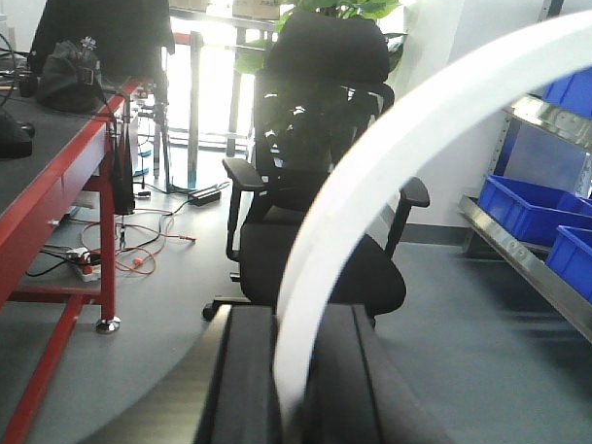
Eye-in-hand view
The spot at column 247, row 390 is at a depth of 8.0 cm.
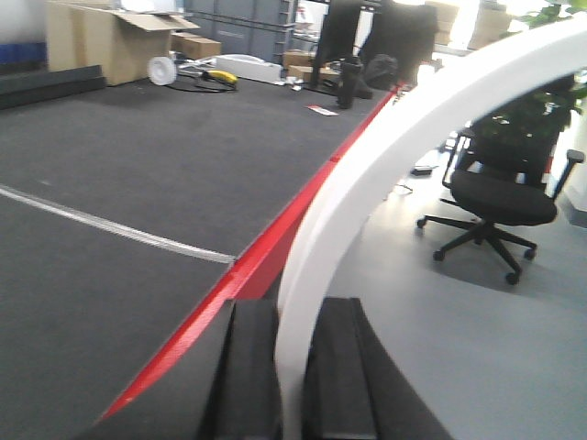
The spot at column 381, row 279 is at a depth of 215.0 cm.
